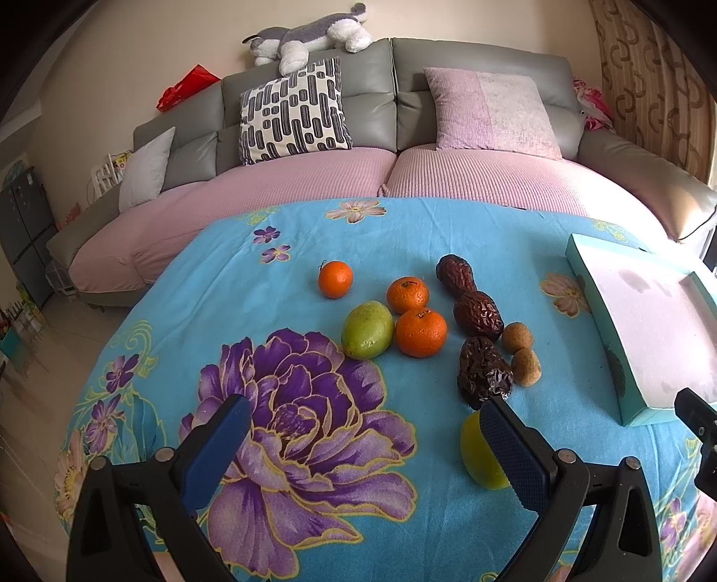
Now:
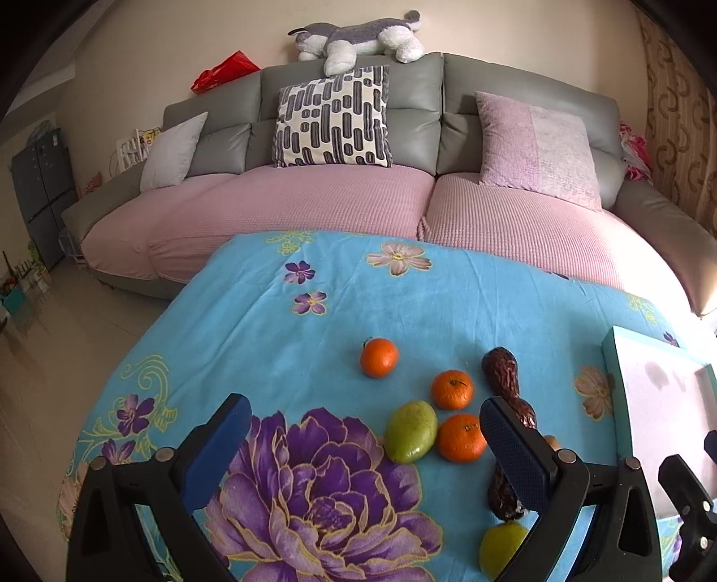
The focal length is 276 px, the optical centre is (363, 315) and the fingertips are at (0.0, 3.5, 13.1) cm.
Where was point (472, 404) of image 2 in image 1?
[429, 305]
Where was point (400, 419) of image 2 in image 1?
[351, 315]
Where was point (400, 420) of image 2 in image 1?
[351, 316]
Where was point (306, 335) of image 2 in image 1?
[272, 277]
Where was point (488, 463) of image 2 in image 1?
[453, 357]
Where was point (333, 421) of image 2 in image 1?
[296, 336]
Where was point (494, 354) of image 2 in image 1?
[444, 260]
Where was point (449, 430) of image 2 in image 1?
[403, 321]
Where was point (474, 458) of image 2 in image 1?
[435, 347]
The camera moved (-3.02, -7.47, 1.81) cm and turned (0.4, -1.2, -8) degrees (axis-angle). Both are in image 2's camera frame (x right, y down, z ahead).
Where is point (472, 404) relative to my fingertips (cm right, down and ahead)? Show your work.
Match in image 1: (429, 305)
Lens distortion: too large to triangulate
Estimated depth ≈ 22.0 cm
Right of the camera ≈ 9.7 cm
Down from the camera ≈ 7.8 cm
From the fingertips = (right, down, depth) − fingertips = (9.7, 7.8, 22.0) − (0.0, 3.5, 13.1) = (9.7, 4.3, 8.9) cm
Between the fingers? no
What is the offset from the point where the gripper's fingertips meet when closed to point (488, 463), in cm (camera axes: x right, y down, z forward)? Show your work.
Match in image 1: (453, 357)
Lens distortion: too large to triangulate
Estimated depth ≈ 17.9 cm
Right of the camera ≈ 9.9 cm
Down from the camera ≈ 11.6 cm
From the fingertips = (right, down, depth) − fingertips = (9.9, 11.6, 17.9) − (0.0, 3.5, 13.1) = (9.9, 8.1, 4.8) cm
Between the fingers? no
